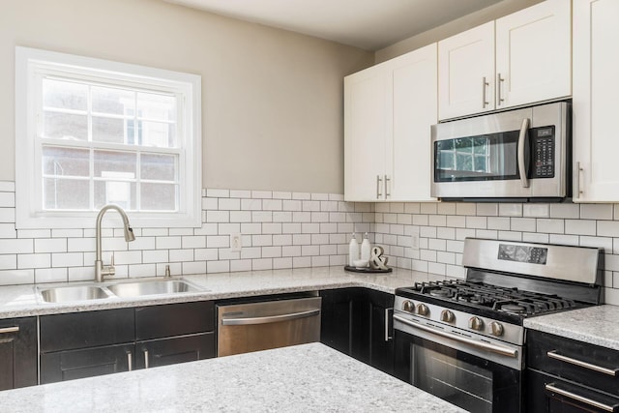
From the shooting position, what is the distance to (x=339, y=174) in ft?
11.9

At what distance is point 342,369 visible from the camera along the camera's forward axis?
1260 millimetres

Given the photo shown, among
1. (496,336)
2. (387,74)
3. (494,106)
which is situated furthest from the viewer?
(387,74)

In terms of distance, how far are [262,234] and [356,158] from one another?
0.86 meters

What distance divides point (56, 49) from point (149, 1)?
24.3 inches

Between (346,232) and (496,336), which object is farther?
(346,232)

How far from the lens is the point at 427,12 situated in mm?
3039

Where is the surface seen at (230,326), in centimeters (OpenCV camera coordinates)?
(-40, 61, 246)

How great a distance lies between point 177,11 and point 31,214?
1.47 metres

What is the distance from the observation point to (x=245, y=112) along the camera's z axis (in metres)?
3.21

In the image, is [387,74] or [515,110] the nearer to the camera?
[515,110]

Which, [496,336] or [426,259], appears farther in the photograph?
[426,259]

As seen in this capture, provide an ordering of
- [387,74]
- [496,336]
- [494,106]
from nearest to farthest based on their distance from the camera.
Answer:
[496,336] < [494,106] < [387,74]

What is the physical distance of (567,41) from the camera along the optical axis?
84.2 inches

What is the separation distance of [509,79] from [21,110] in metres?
2.53

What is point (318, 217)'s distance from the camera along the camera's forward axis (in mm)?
3523

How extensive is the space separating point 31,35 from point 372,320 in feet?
8.04

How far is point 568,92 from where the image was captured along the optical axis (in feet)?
7.02

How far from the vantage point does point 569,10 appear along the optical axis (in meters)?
2.12

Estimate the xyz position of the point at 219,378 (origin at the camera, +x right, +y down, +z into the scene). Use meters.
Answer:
(-0.22, 0.42, 1.19)

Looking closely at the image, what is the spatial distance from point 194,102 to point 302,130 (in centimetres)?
80

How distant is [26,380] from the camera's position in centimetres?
201

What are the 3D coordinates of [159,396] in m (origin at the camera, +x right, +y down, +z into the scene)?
(-0.33, 0.42, 1.07)
